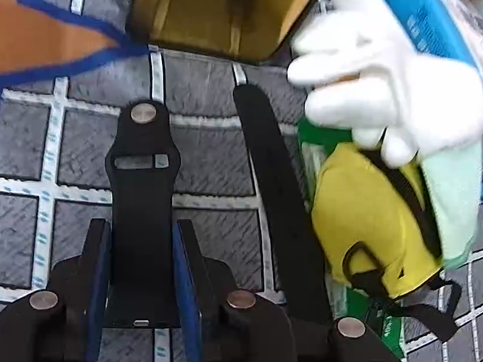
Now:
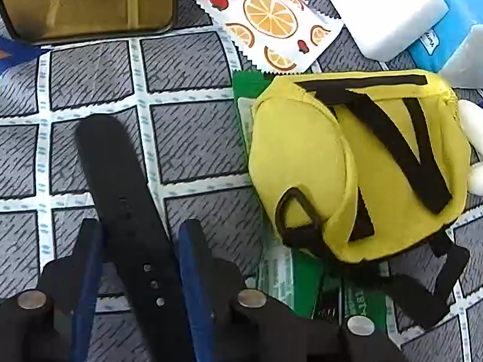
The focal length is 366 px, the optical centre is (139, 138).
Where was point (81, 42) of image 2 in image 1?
[187, 53]
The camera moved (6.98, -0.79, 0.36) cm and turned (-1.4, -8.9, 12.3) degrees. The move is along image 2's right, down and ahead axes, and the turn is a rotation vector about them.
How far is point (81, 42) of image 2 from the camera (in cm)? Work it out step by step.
In image 1: (187, 53)
Lens distortion: small
Corrected for the turn = (187, 53) rotated by (1.4, 8.9, -12.3) degrees = (225, 26)
Shift in x = 225 − 81 = 144 px
Pixels from centre = 225 − 139 = 86 px
Depth = (focal length × move right − pixels from centre × move ahead) ÷ shift = (366 × 6.98 − 86 × 0.36) ÷ 144 = (2554.68 − 30.96) ÷ 144 = 2523.72 ÷ 144 = 17.5 cm
